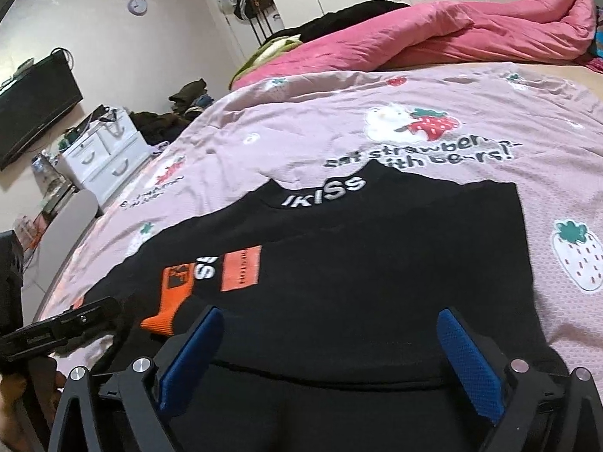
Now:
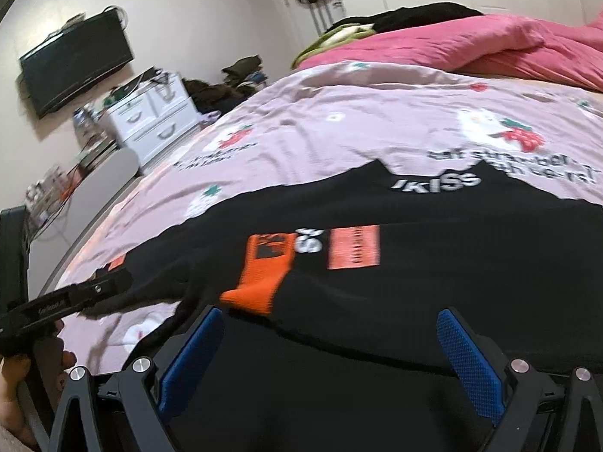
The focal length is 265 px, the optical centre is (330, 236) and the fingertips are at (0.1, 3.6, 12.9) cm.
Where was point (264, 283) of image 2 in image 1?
[171, 309]
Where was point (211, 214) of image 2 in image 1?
[142, 251]
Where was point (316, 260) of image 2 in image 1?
[211, 284]
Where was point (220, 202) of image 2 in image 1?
[149, 238]
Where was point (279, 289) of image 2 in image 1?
[177, 314]
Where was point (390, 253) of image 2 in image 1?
[268, 271]
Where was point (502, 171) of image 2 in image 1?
[394, 167]
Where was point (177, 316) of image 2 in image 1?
[114, 344]
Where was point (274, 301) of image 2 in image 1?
[173, 324]
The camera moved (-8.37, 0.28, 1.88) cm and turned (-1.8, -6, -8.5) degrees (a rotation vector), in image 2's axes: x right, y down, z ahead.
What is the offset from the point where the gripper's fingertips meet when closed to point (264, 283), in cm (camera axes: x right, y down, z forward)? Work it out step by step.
Match in image 1: (171, 309)
Lens distortion: too large to triangulate
Depth ≈ 21.1 cm
Right of the camera ≈ -5.5 cm
Down from the camera ≈ 3.9 cm
From the fingertips = (right, down, depth) - fingertips = (-5.5, 3.9, 21.1) - (0.1, 3.6, 12.9) = (-5.6, 0.3, 8.2) cm
Between the fingers? no
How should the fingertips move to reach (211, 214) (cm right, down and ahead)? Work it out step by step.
Match in image 1: (142, 251)
Lens distortion: too large to triangulate
Depth ≈ 31.7 cm
Right of the camera ≈ -15.5 cm
Down from the camera ≈ -2.8 cm
From the fingertips = (right, down, depth) - fingertips = (-15.5, -2.8, 31.7) - (0.1, 3.6, 12.9) = (-15.6, -6.4, 18.8) cm
Between the fingers? no
